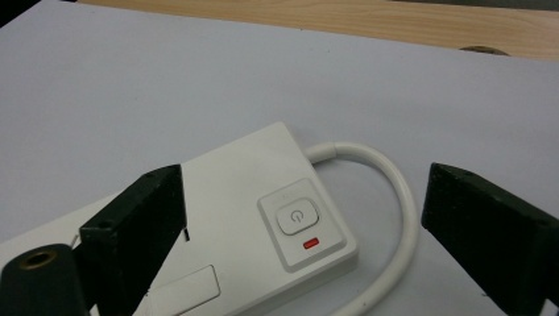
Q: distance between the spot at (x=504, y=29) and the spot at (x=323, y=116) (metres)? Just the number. 0.191
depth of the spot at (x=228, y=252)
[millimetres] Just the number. 129
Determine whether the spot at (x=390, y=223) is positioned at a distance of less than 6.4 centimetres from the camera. nope
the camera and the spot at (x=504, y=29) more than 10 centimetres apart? yep
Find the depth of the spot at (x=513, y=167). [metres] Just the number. 0.154
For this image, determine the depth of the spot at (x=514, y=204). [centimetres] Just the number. 6.6
